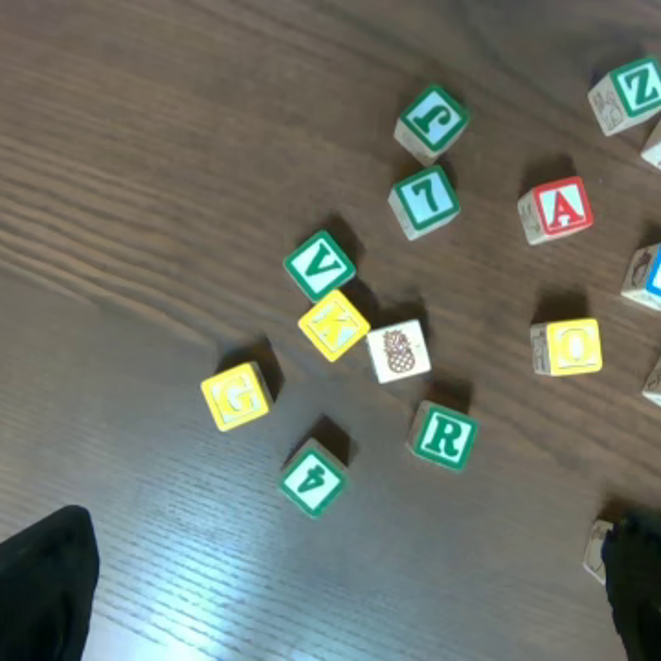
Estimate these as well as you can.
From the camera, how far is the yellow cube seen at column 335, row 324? 33.4 cm
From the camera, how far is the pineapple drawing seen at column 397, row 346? 33.4 cm
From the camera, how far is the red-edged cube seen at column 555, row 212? 33.8 cm
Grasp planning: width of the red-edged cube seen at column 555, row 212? 3.8 cm
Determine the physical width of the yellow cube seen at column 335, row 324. 3.1 cm
